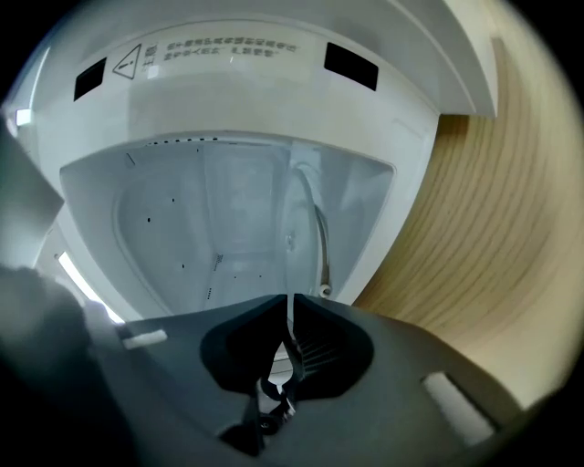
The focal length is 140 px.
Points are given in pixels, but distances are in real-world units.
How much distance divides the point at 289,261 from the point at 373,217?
178mm

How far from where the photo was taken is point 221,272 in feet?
1.00

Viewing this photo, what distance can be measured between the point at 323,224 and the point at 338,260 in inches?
1.69

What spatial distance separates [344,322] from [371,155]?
0.08 metres

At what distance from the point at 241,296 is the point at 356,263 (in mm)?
272

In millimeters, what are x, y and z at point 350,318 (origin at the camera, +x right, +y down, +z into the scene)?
(32, 48, 64)

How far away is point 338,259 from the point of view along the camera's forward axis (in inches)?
4.22

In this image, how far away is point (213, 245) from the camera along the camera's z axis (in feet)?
1.04

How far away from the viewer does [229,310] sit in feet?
0.23

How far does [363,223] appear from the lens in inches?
3.14

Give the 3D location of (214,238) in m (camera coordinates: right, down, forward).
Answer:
(-0.191, 0.021, 0.319)

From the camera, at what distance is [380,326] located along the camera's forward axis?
0.05m

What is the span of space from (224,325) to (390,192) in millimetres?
103

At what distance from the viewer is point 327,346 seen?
66 mm

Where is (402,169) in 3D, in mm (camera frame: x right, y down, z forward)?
(51, -28, 50)

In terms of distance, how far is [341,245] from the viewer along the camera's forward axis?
103 mm

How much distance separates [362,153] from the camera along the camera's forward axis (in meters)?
0.04

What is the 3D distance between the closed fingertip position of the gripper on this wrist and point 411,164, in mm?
120

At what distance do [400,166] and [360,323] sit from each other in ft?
0.26
